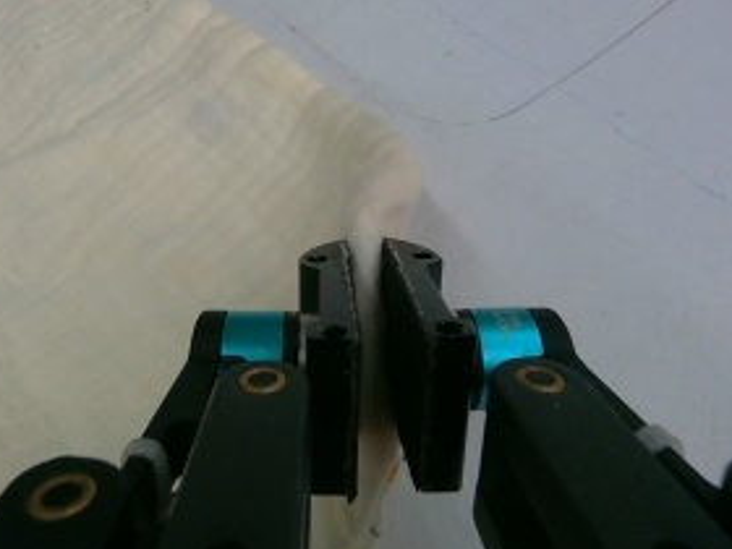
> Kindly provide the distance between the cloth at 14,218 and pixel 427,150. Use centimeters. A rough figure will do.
11
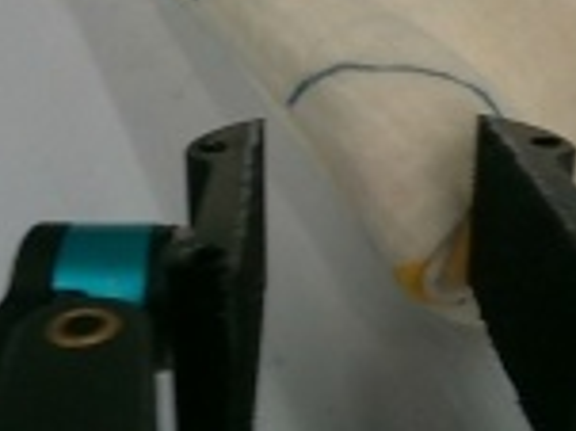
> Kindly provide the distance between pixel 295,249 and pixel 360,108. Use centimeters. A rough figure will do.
3
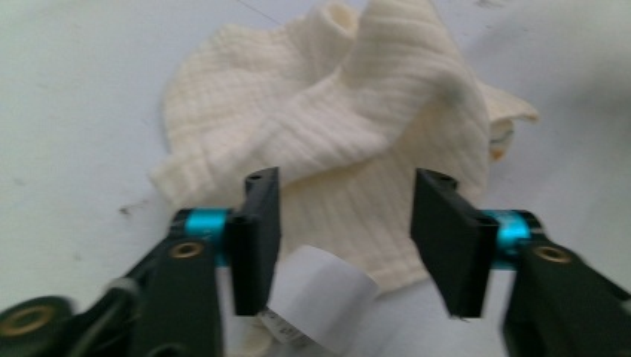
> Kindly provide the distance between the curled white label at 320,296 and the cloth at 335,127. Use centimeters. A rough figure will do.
7
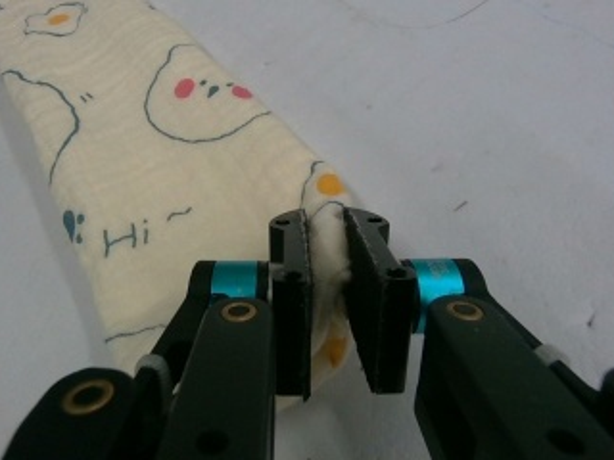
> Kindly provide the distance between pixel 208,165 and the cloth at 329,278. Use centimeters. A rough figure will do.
6
